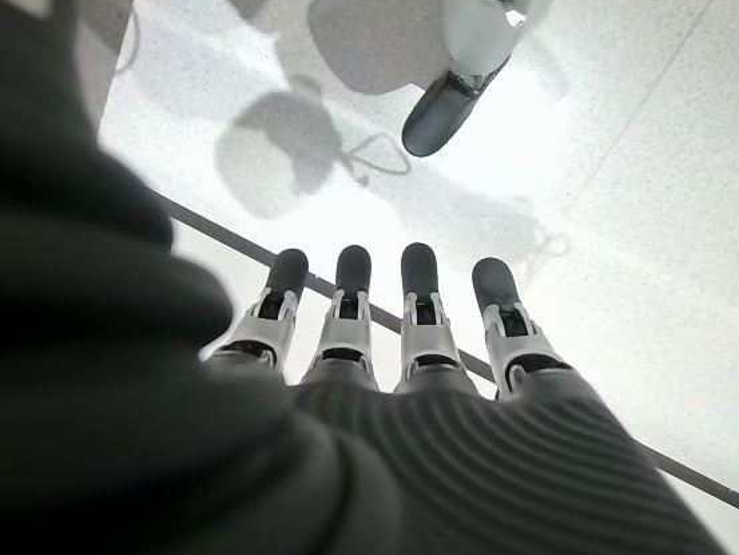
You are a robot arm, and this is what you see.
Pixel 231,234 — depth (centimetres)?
Around 55.7 cm.

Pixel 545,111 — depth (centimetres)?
Around 53.7 cm.

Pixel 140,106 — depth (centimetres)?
Around 57.0 cm.

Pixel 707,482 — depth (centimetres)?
Around 58.6 cm.

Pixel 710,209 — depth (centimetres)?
Around 55.4 cm.

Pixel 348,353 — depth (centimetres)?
Around 11.6 cm.

